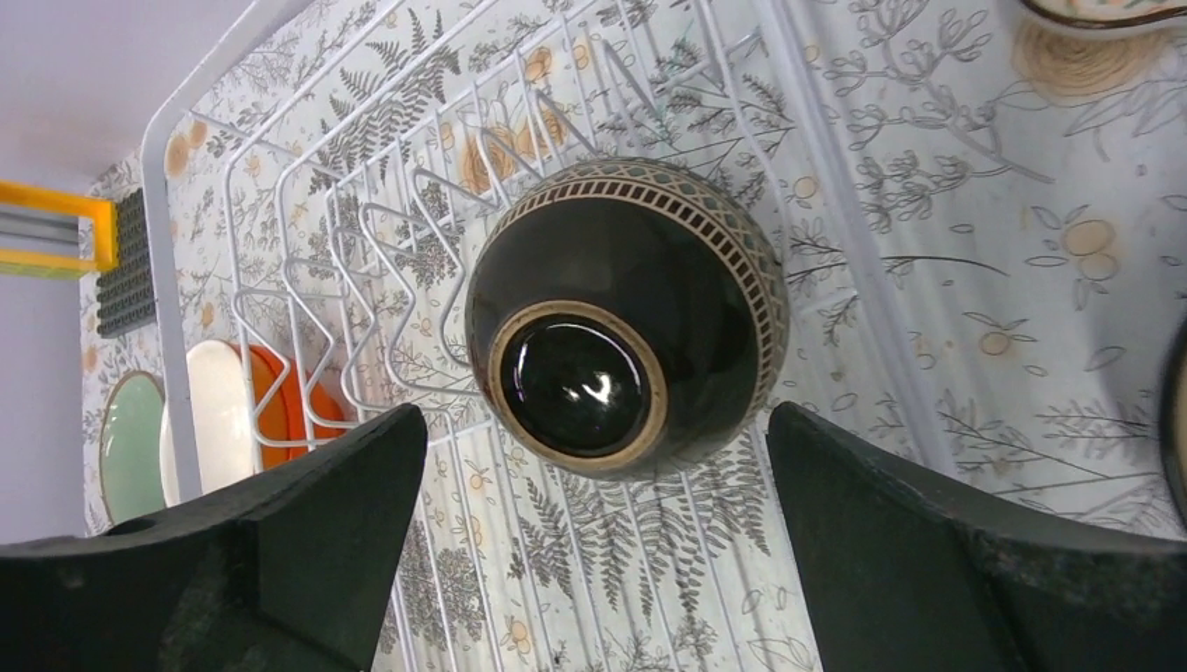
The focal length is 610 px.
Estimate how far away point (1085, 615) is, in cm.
5.3
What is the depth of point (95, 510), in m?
0.607
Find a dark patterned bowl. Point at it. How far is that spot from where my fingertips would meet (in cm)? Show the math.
Where the fingertips would meet: at (595, 417), depth: about 14.9 cm
Dark patterned bowl: at (629, 301), depth: about 16.2 cm
Ahead = object depth - fingertip depth = 16.2 - 14.9 = 1.3 cm
Right of the fingertips: about 0.9 cm
Down from the fingertips: about -2.9 cm
Straight-line distance = sqrt(ahead^2 + right^2 + down^2) = sqrt(1.3^2 + 0.9^2 + (-2.9)^2) = 3.3 cm
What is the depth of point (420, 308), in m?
0.361
